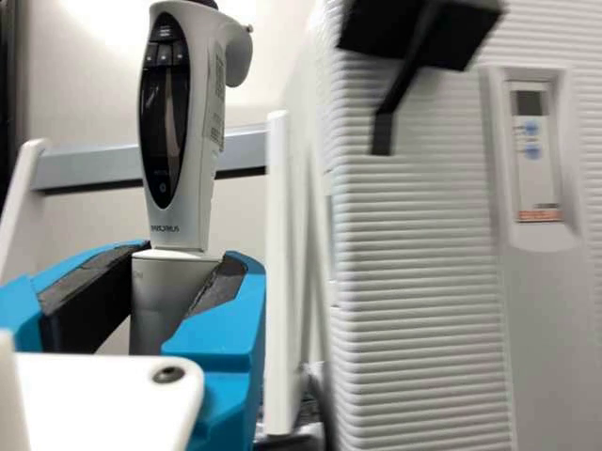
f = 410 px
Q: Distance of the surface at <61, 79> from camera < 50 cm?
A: no
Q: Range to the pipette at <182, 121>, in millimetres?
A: I'd say 118 mm.
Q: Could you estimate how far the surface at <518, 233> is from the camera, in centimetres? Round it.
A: Maybe 34 cm.
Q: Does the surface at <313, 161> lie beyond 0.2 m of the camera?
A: yes
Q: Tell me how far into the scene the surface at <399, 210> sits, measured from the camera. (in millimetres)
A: 322 mm or so.
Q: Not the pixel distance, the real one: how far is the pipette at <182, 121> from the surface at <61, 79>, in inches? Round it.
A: It comes to 50 in.
